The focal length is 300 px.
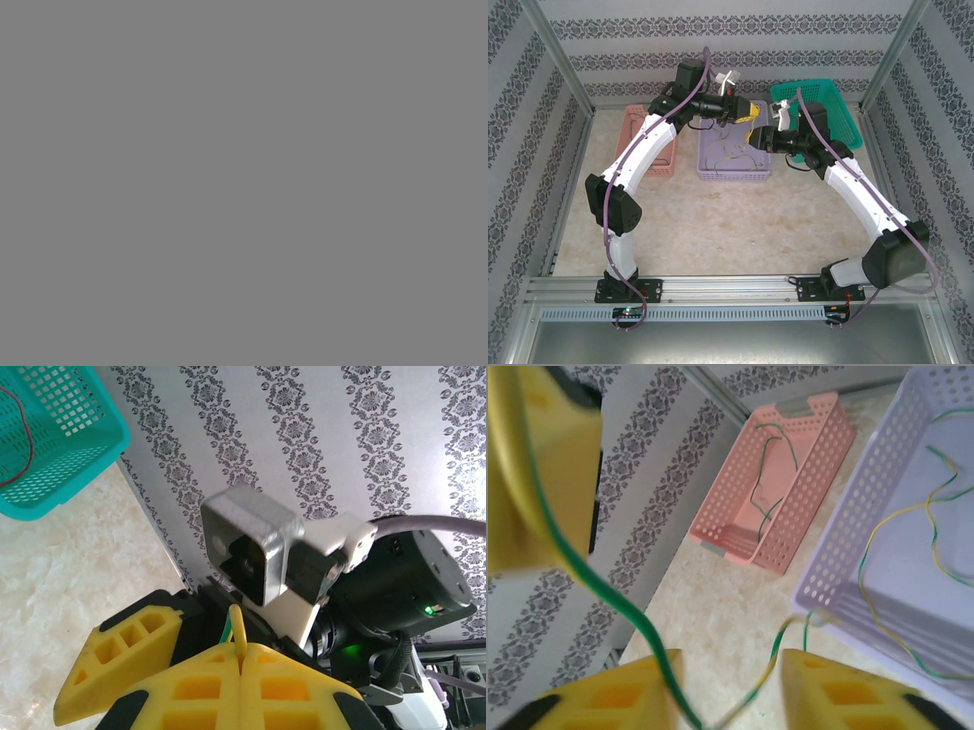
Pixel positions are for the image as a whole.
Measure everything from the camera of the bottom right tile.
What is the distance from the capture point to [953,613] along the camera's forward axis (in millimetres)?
299

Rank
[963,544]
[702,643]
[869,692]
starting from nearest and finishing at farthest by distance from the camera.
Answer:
[869,692] → [963,544] → [702,643]

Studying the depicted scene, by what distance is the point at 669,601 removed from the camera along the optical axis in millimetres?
687

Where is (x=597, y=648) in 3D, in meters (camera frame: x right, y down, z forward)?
(-0.346, 0.251, 0.770)

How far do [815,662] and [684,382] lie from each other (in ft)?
2.640

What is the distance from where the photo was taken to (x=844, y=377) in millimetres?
548

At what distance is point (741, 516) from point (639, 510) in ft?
0.939

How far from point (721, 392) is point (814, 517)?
0.485 m

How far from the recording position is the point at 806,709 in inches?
2.57

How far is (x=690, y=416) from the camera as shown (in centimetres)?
76.4

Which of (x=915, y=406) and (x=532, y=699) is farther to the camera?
(x=532, y=699)

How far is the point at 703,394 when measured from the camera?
76.7 centimetres

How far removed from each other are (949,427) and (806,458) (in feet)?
0.592

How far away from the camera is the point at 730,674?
47.2 centimetres

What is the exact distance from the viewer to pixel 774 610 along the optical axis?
0.466m

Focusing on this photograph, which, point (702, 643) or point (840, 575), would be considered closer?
point (840, 575)

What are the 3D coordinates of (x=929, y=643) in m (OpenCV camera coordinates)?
(0.203, 0.094, 0.303)

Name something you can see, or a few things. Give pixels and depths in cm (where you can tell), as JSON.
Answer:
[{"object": "dark cable", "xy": [761, 469]}, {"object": "green-and-yellow cable", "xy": [602, 586]}, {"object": "pink basket", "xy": [807, 502], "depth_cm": 46.2}]
